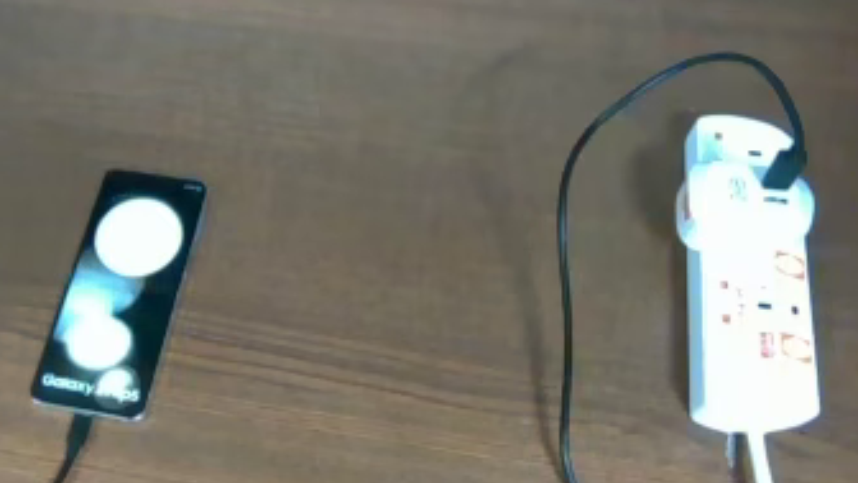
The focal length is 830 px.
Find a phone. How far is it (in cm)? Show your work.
Pixel: (111, 325)
Opposite edges: (70, 278), (176, 308)
Apparent size = √((176 - 70)² + (308 - 278)²) = 110 px
Actual size ≈ 7.1 cm
Distance = focal length × actual size / apparent size = 830 × 7.1 / 110 = 53.6 cm
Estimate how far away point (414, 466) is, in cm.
47.2
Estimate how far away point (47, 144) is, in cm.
57.4
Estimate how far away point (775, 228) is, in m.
0.476
